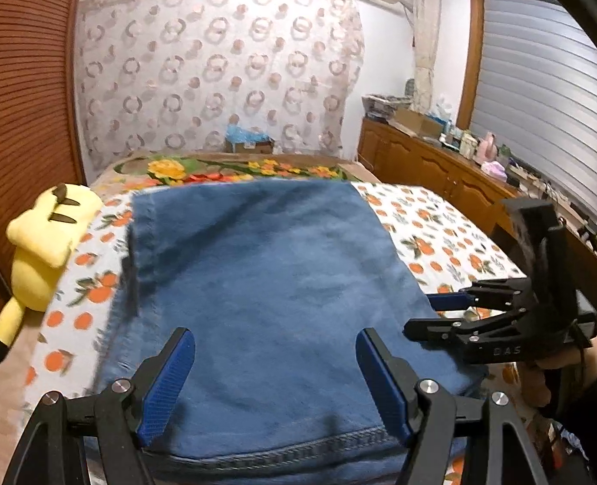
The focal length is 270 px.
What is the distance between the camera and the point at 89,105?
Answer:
136.6 centimetres.
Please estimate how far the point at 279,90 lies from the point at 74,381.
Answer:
217.8 centimetres.
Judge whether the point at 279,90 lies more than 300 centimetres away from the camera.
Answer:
Nope.
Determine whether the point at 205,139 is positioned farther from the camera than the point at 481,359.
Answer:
Yep.
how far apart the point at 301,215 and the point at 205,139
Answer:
196.5 centimetres.
